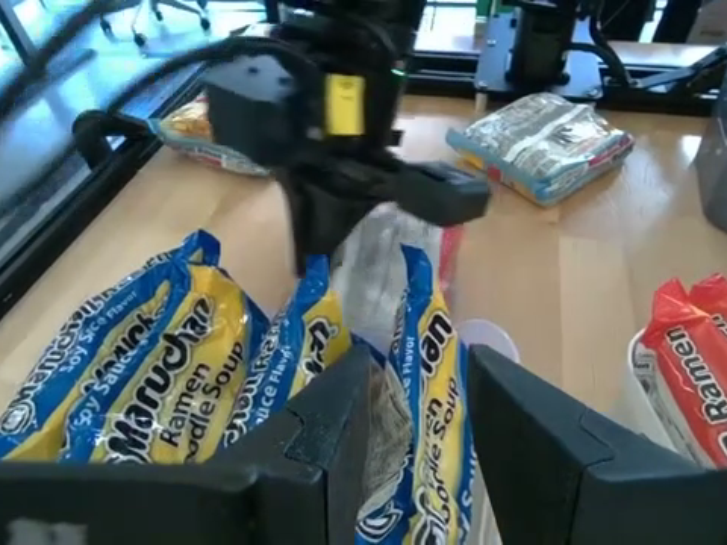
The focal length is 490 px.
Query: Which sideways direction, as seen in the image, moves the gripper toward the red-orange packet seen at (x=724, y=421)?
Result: right
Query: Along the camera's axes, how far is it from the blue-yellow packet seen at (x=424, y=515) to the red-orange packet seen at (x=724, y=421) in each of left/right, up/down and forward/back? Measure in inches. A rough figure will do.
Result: 4 to the right; 1 up; 0 forward
